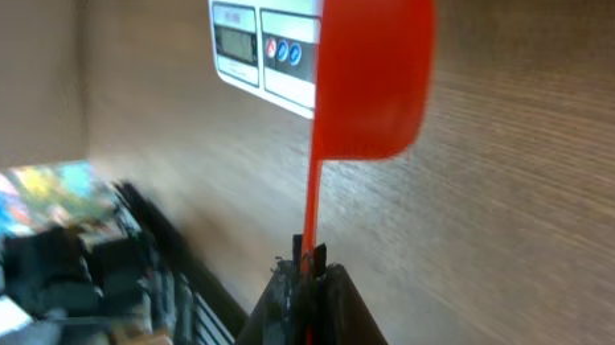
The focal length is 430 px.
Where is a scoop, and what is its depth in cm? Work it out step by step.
Position in the image: (377, 28)
Opposite edges: (316, 102), (422, 113)
Apparent size = √((422 - 316)² + (113 - 102)²) = 107 px
True size ≈ 2.8 cm
Depth = focal length × true size / apparent size = 430 × 2.8 / 107 = 11.3 cm
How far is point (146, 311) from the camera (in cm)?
53.2
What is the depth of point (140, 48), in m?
0.568
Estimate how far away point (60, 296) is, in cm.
45.6
